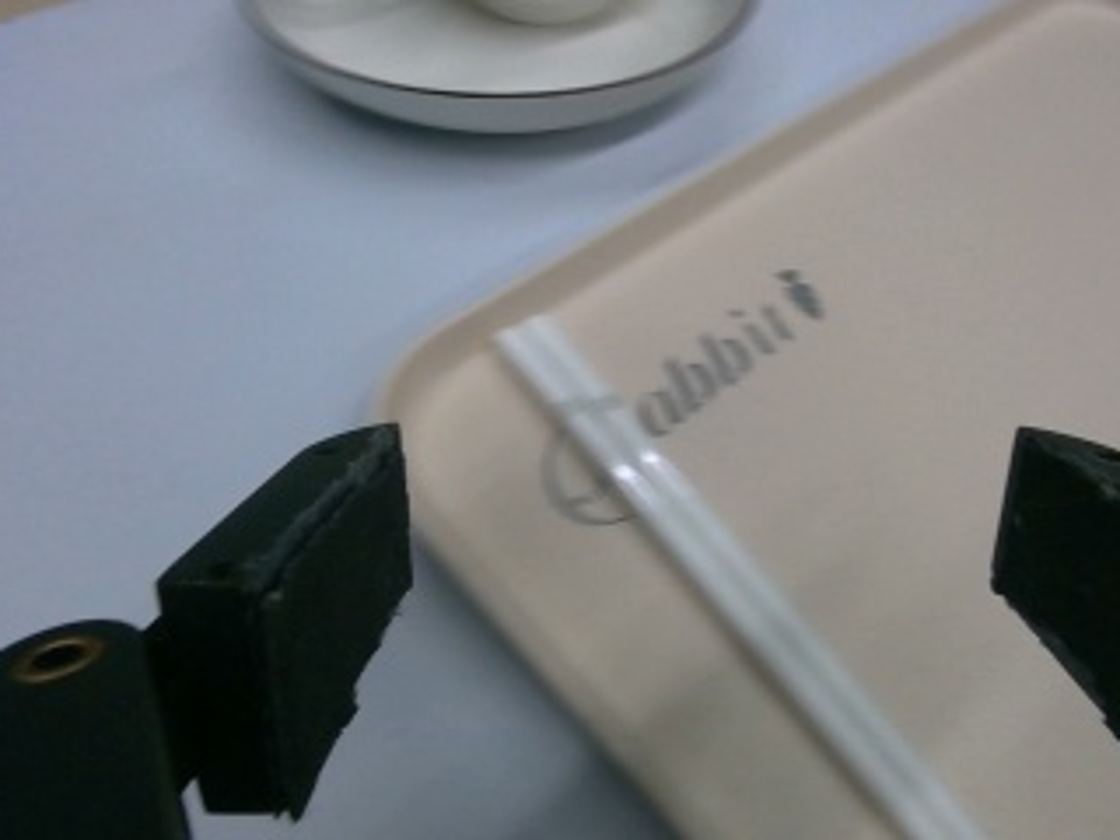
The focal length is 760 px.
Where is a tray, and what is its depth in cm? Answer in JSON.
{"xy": [1034, 299], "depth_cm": 22.9}
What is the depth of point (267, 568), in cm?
6.5
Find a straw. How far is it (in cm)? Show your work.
Pixel: (684, 526)
Endpoints: (711, 609), (757, 572)
Span in the image = √((757 − 711)² + (609 − 572)²) = 59 px
Physical span ≈ 1.4 cm
Distance = focal length × physical span ÷ span in the image = 760 × 1.4 ÷ 59 = 18.0 cm
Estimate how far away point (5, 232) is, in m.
0.225
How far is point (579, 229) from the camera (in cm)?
23.9
